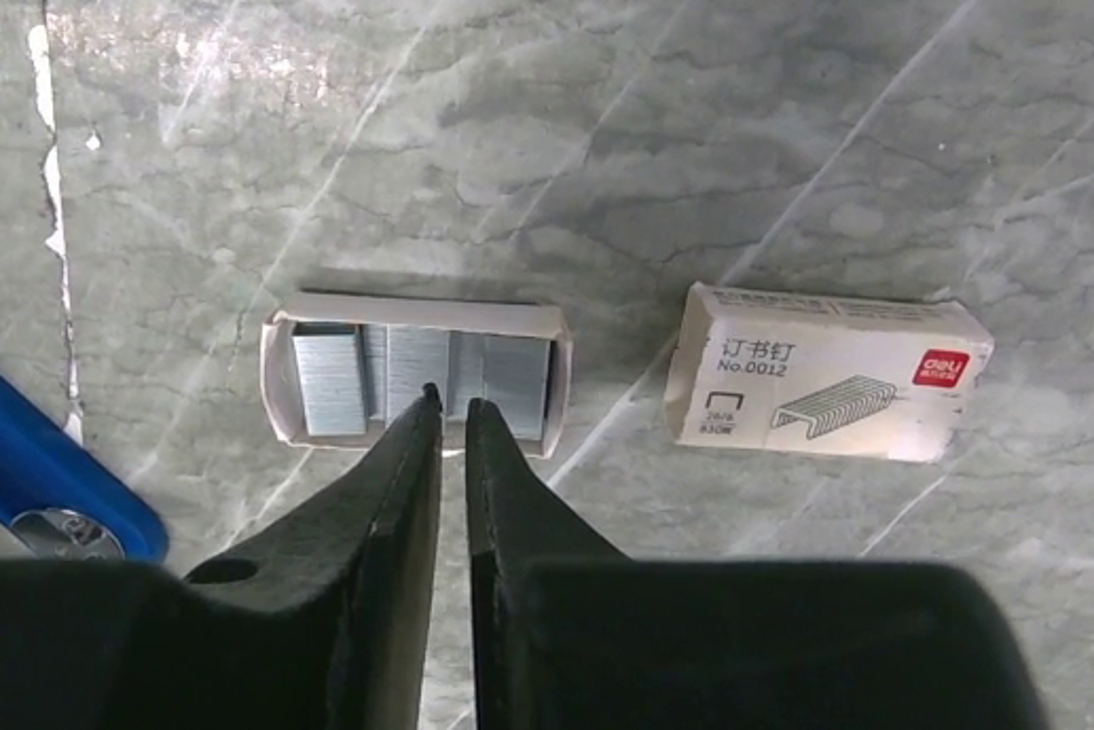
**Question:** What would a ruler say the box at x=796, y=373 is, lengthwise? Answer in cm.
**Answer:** Around 5.6cm, longest side.

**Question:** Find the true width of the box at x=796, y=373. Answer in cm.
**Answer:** Somewhere near 3.1cm.

